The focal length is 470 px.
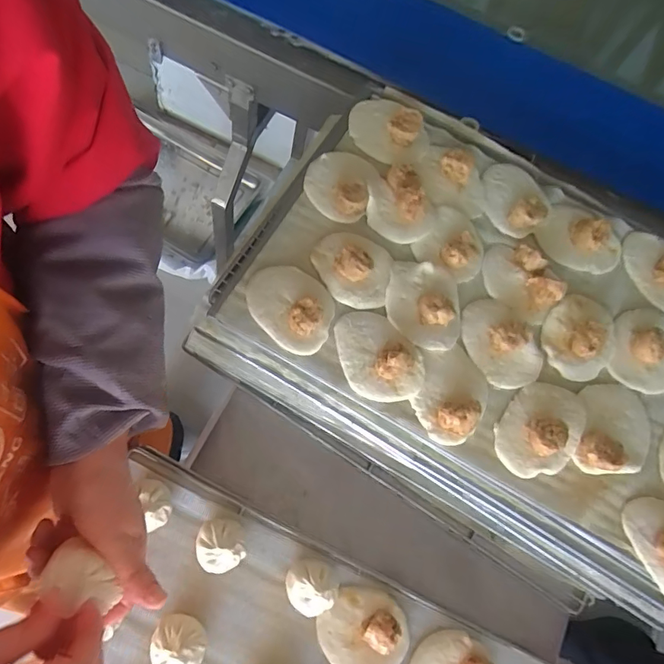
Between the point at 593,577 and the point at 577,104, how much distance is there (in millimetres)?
804

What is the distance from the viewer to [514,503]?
0.53 meters

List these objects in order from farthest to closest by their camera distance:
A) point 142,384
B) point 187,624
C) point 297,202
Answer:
point 297,202
point 187,624
point 142,384

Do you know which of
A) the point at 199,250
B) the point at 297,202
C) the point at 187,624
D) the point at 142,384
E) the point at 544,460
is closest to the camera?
the point at 142,384

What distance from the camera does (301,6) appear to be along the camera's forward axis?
0.93 meters

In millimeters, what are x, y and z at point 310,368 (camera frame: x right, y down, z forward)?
(-26, 40, 518)

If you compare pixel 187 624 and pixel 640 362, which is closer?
pixel 187 624

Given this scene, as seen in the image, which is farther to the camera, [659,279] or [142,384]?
[659,279]

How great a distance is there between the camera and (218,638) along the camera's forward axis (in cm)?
47.8

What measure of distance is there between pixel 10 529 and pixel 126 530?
8.0cm

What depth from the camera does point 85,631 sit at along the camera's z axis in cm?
26.7

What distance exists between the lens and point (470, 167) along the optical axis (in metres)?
0.62

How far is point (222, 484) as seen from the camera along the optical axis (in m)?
0.57

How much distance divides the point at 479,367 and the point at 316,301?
196 mm

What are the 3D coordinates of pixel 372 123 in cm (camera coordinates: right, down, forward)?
(4.9, -27.2, 63.6)

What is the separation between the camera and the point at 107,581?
0.30 meters

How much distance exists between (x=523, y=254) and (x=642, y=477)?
0.27 metres

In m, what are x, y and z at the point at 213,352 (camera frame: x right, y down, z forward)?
(-0.145, 0.025, 0.553)

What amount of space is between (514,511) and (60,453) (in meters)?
0.46

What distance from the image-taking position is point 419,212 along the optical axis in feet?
1.92

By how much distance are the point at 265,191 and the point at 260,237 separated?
1.14 meters

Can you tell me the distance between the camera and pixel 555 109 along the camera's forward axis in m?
0.95

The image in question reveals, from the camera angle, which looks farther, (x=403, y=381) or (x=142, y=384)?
(x=403, y=381)
